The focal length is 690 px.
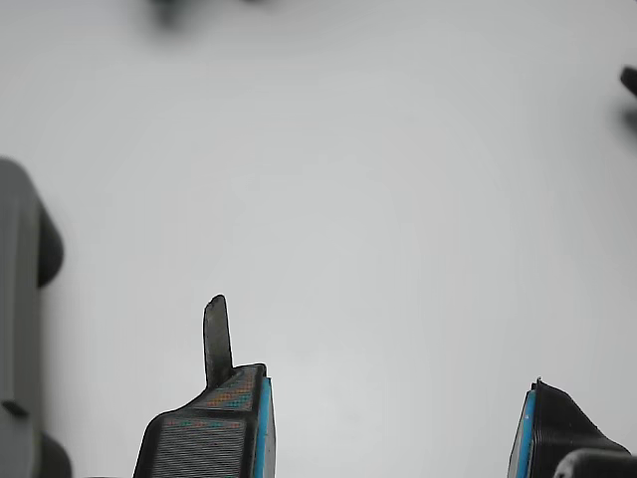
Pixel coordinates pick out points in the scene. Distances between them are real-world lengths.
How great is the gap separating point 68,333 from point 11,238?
65 millimetres

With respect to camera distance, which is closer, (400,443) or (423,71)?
(400,443)

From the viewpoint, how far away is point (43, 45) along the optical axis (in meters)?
0.404

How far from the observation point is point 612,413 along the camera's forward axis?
11.98 inches

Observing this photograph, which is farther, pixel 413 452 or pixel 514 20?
pixel 514 20

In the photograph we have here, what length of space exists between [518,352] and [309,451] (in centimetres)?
11.1

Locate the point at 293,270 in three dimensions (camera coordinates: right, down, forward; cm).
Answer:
(-1.8, 0.7, 33.4)

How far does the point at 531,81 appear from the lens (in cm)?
40.2

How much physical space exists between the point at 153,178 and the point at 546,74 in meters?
0.251

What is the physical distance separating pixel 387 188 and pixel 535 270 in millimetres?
89

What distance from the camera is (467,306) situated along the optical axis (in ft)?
1.080

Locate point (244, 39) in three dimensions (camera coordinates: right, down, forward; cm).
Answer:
(-5.3, -13.4, 40.7)

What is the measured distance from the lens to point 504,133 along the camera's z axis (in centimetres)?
38.1

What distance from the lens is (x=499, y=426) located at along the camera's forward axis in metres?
0.301

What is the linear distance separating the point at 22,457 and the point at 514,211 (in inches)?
10.71

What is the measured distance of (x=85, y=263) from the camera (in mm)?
331

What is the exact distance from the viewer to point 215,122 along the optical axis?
1.227 ft

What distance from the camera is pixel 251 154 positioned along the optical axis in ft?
1.197

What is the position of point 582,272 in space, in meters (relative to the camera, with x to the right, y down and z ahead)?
(0.133, 0.009, 0.341)

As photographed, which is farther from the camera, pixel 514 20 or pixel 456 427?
pixel 514 20

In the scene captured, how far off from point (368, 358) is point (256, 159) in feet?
0.406
